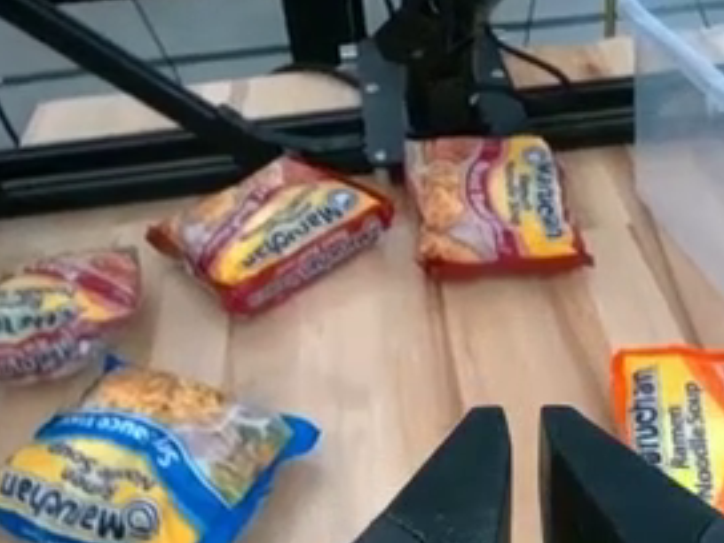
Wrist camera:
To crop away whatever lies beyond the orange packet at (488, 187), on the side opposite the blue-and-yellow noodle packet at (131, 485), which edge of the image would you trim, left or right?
Right.
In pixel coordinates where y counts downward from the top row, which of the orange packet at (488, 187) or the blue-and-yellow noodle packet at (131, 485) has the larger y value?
The blue-and-yellow noodle packet.
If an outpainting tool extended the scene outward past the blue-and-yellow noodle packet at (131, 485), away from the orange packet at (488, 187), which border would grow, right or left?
Left.
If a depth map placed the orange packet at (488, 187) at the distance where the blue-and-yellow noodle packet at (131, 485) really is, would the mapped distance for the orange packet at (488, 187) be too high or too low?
Too low.
